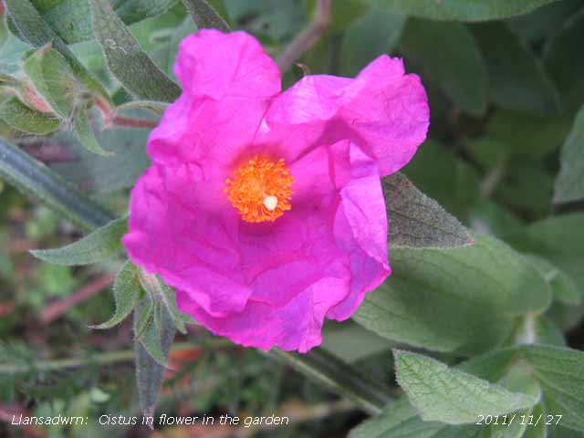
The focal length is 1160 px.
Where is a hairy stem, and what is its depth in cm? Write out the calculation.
Pixel: (338, 378)
Endpoints: (273, 349), (390, 401)
Size in the image = √((390 - 273)² + (401 - 349)²) = 128 px
True size ≈ 3.0 cm
Distance from the camera = focal length · true size / size in the image = 1160 · 3.0 / 128 = 27.2 cm
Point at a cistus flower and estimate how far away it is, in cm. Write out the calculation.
Pixel: (271, 189)
Endpoints: (213, 331), (320, 77)
Size in the image = √((320 - 213)² + (331 - 77)²) = 276 px
True size ≈ 5.3 cm
Distance from the camera = focal length · true size / size in the image = 1160 · 5.3 / 276 = 22.3 cm
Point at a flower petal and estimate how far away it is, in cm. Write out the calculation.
Pixel: (275, 319)
Endpoints: (182, 310), (340, 297)
Size in the image = √((340 - 182)² + (310 - 297)²) = 159 px
True size ≈ 3.0 cm
Distance from the camera = focal length · true size / size in the image = 1160 · 3.0 / 159 = 21.9 cm
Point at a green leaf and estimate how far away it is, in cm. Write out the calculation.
Pixel: (453, 297)
Endpoints: (353, 316), (547, 285)
Size in the image = √((547 - 353)² + (316 - 285)²) = 196 px
True size ≈ 4.4 cm
Distance from the camera = focal length · true size / size in the image = 1160 · 4.4 / 196 = 26.0 cm
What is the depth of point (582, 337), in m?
0.346
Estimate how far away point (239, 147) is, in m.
0.240
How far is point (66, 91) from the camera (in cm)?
22.1
